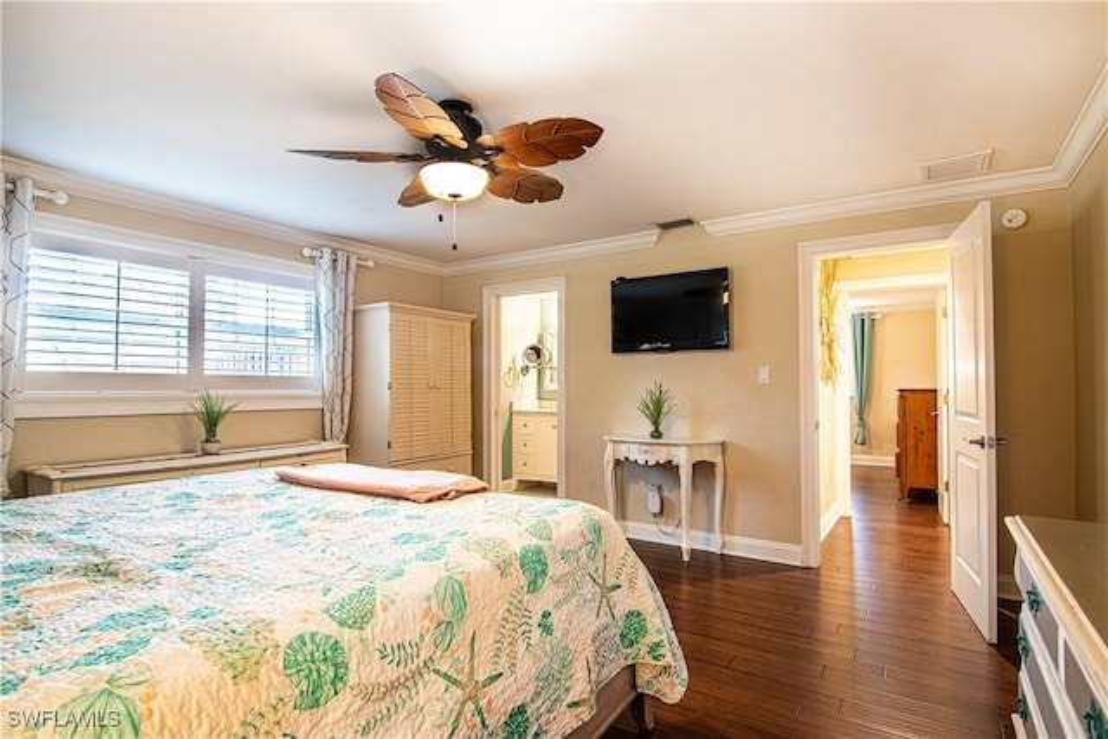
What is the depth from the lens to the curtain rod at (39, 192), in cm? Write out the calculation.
Opposite edges: (5, 182), (68, 201)
Real size parallel to the image plane ≈ 33.7 cm
Size in pixels = √((68 − 5)² + (201 − 182)²) = 66 px
Focal length ≈ 550 px
Depth = focal length × real size ÷ size in pixels = 550 × 33.7 ÷ 66 = 280.8 cm
